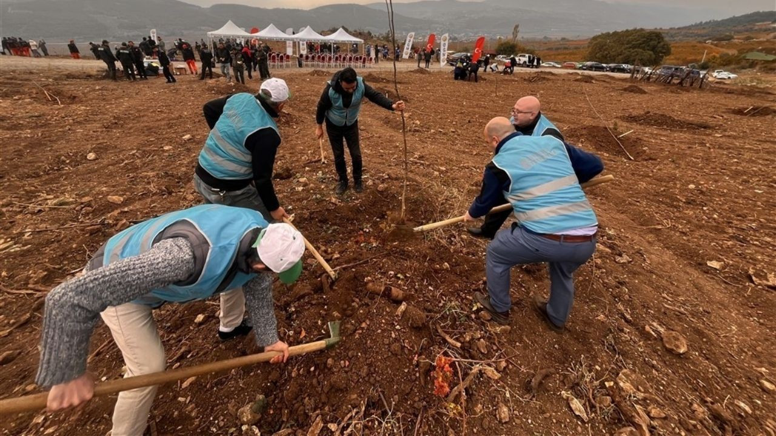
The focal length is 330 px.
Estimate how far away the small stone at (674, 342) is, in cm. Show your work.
Edges: (661, 333), (687, 351)
Physical span ~ 25.5 cm
Span in the image = sqrt((687 - 661)**2 + (351 - 333)**2) = 32 px
Depth = focal length * physical span / span in the image = 330 * 25.5 / 32 = 263.0 cm
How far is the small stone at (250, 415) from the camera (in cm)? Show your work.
Edges: (239, 420), (259, 409)
Physical span ~ 14.9 cm
Span in the image = sqrt((259 - 239)**2 + (420 - 409)**2) = 23 px
Depth = focal length * physical span / span in the image = 330 * 14.9 / 23 = 213.8 cm
